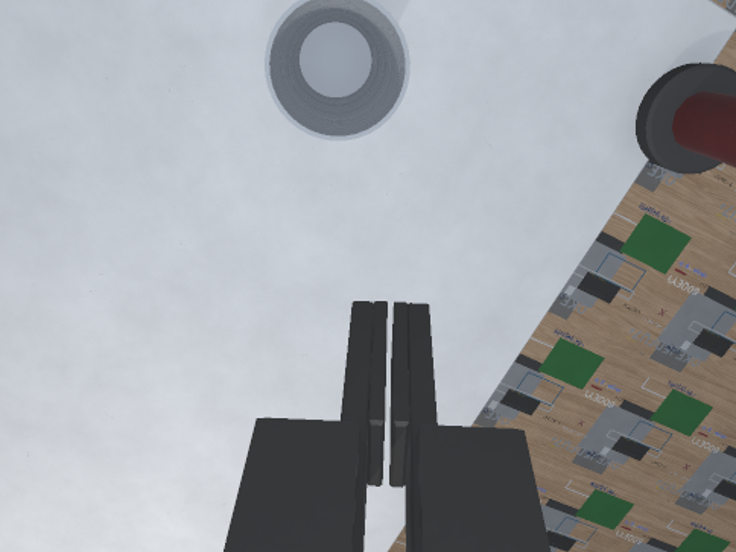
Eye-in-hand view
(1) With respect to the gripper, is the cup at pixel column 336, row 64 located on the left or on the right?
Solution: left
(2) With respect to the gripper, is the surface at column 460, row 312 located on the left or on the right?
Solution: right
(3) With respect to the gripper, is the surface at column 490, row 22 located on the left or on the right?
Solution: right
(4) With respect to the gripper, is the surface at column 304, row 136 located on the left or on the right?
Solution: left
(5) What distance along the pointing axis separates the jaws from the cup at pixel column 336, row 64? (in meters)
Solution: 0.370 m
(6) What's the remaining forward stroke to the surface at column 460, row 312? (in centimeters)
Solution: 33.0 cm
